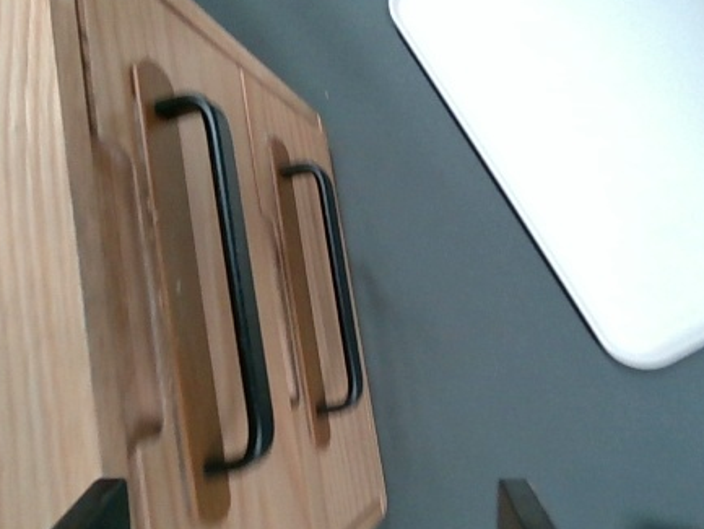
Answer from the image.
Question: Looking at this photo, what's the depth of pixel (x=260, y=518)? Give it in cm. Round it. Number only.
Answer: 31

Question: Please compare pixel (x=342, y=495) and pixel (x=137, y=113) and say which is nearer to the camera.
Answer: pixel (x=137, y=113)

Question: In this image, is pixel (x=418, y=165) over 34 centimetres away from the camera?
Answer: yep

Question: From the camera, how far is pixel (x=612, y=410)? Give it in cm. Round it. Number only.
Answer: 48

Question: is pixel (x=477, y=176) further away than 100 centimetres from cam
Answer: nope

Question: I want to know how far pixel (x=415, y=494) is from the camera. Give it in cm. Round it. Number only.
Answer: 52

